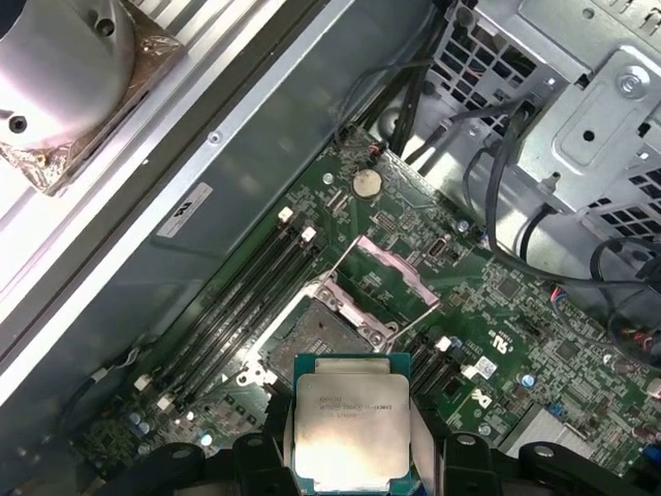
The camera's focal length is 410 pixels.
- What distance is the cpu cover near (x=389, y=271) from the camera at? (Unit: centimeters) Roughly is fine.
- Around 29 cm.
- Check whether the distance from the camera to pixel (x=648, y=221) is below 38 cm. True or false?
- True.
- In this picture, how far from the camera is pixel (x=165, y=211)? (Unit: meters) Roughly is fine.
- Around 0.14 m.
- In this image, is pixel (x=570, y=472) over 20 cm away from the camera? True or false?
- False.
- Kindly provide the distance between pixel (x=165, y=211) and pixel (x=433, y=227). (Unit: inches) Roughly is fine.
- Around 8 in.
